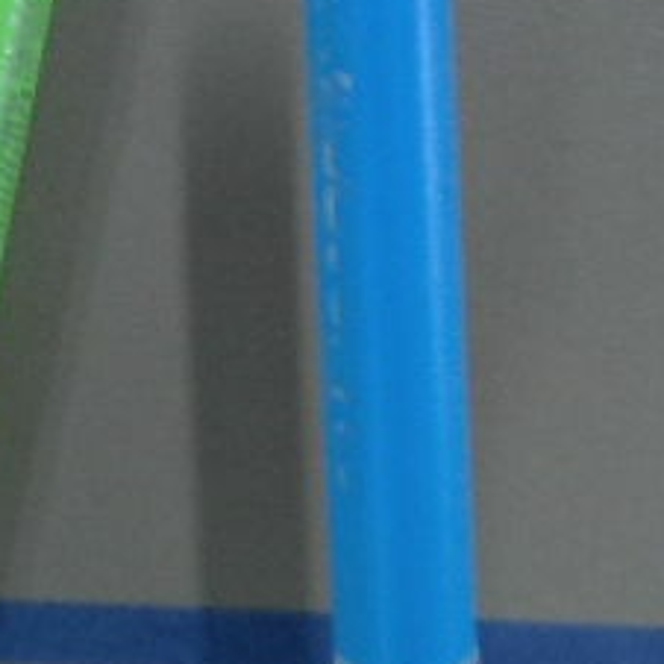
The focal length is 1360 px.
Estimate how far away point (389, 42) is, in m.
0.130
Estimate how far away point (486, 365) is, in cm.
19.9
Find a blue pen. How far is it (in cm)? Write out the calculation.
Location: (383, 189)
Endpoints: (318, 315), (465, 309)
Span in pixels = sqrt((465 - 318)**2 + (315 - 309)**2) = 147 px
Physical span ~ 1.5 cm
Depth = focal length * physical span / span in pixels = 1360 * 1.5 / 147 = 13.9 cm
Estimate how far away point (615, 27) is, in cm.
19.6
